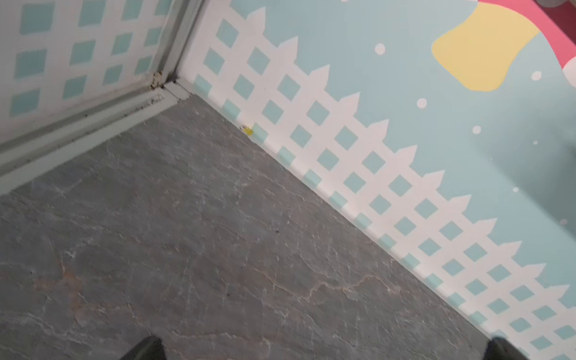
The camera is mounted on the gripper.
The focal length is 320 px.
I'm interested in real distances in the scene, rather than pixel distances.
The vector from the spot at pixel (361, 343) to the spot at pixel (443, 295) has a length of 11.6 in.
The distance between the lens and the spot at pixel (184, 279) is 12.9 in.
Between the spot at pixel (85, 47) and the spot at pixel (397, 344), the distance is 20.5 in.
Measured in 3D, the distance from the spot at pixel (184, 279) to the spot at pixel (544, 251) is 22.1 in.
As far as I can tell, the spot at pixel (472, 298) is 22.8 in from the camera.
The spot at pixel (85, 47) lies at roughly 15.4 in from the camera.
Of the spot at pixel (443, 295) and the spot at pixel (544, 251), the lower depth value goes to the spot at pixel (544, 251).
